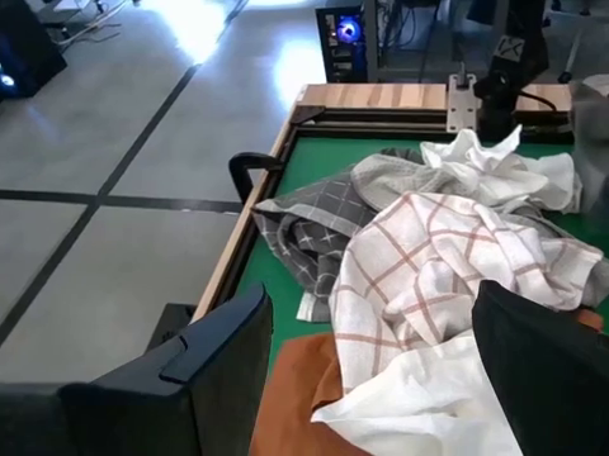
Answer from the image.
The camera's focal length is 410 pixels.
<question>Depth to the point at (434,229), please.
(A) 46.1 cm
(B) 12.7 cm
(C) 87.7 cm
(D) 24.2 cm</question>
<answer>(A) 46.1 cm</answer>
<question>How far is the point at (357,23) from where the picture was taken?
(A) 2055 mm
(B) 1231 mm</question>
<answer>(A) 2055 mm</answer>
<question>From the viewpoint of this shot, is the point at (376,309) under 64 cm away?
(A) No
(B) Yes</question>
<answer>(B) Yes</answer>
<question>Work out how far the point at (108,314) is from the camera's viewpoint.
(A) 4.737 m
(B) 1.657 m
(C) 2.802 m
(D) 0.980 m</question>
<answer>(B) 1.657 m</answer>
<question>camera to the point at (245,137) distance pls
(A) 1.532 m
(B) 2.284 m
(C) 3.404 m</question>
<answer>(B) 2.284 m</answer>
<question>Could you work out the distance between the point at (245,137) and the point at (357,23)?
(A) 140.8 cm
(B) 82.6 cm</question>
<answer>(B) 82.6 cm</answer>
